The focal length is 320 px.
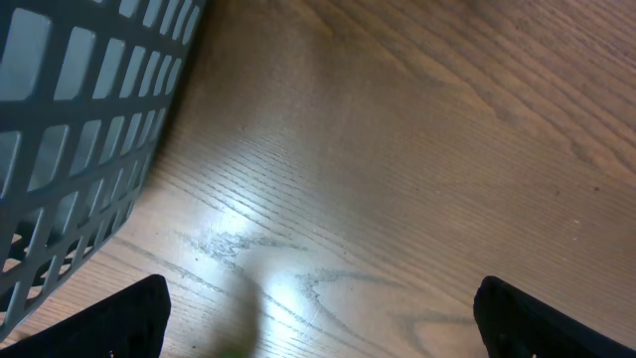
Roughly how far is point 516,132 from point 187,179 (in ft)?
0.99

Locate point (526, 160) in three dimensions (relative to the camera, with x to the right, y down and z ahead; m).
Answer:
(0.193, -0.018, 0.300)

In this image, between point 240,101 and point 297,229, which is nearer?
point 240,101

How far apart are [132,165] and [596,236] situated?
1.392 ft

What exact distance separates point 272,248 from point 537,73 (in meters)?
0.29

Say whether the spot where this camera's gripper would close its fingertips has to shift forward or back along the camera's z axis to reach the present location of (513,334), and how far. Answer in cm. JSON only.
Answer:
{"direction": "back", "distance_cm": 1.7}

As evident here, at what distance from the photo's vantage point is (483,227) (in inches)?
12.33

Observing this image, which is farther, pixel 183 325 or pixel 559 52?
pixel 183 325

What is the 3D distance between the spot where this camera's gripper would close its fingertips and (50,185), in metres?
0.12

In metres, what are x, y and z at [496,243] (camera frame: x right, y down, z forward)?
(0.174, 0.063, 0.318)

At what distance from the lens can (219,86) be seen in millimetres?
275

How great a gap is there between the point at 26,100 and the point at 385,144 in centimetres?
24.4

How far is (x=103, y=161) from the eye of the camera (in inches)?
6.63

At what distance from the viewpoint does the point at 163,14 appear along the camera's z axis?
0.17 m

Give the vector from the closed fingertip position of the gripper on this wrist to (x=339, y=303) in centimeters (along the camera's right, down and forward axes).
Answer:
(2.0, 9.2, 23.2)

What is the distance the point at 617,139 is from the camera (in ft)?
0.98

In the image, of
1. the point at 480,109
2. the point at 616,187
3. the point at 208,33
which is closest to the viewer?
the point at 208,33

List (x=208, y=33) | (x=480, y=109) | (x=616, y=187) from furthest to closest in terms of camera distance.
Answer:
(x=616, y=187), (x=480, y=109), (x=208, y=33)

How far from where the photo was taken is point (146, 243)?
0.30 m

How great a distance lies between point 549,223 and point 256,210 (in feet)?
0.94

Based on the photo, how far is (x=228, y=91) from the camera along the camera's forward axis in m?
0.28

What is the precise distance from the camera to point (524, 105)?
288 millimetres

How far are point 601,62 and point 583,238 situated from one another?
0.17m

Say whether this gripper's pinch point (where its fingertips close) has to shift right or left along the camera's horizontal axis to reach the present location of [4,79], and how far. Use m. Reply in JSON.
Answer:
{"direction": "left", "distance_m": 0.087}

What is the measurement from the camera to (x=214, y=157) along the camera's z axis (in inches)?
11.37

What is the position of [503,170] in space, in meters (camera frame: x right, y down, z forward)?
(0.172, -0.009, 0.301)
